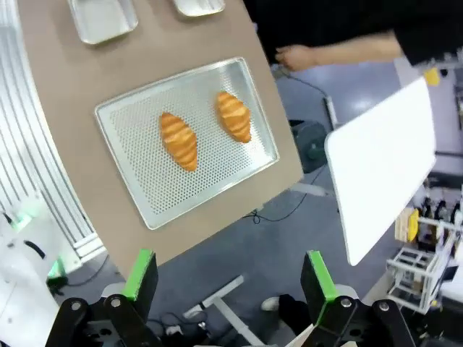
(1) Would a computed width ratio of the perforated metal tray seen at (x=164, y=191) over the golden croissant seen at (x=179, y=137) above one be a mistake?
Solution: no
(2) Claim one says the perforated metal tray seen at (x=164, y=191) is the smaller object; claim two says the golden croissant is the smaller object. Which is wrong, claim two or claim one?
Solution: claim one
